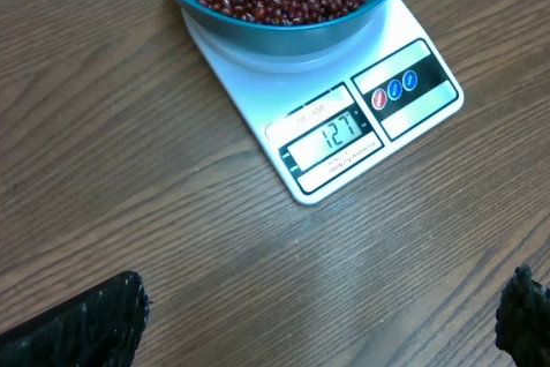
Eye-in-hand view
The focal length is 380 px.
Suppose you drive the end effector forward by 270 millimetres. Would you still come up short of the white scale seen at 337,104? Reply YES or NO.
NO.
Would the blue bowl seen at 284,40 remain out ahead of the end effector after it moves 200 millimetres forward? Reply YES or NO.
NO.
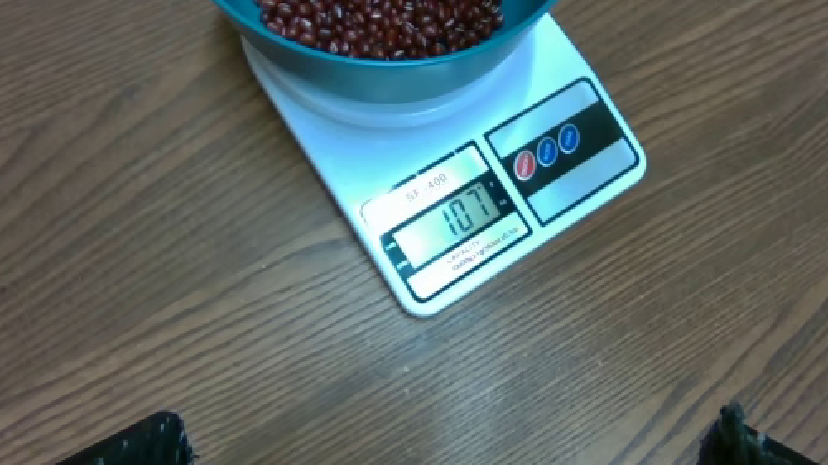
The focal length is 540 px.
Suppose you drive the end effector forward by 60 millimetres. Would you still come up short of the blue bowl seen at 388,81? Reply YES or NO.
YES.
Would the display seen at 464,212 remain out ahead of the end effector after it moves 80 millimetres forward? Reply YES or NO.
YES.
